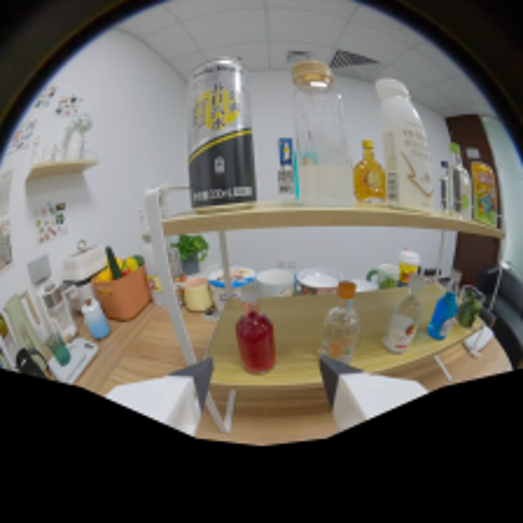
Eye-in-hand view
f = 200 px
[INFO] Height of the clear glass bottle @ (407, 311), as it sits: 91mm
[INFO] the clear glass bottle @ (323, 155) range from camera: 132mm
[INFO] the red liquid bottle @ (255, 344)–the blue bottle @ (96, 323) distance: 545mm
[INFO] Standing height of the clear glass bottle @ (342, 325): 96mm
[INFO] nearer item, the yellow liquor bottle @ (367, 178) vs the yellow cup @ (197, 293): the yellow liquor bottle
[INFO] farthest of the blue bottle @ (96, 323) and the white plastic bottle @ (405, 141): the blue bottle
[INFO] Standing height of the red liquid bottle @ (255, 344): 95mm
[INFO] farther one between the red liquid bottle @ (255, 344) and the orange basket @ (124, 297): the orange basket
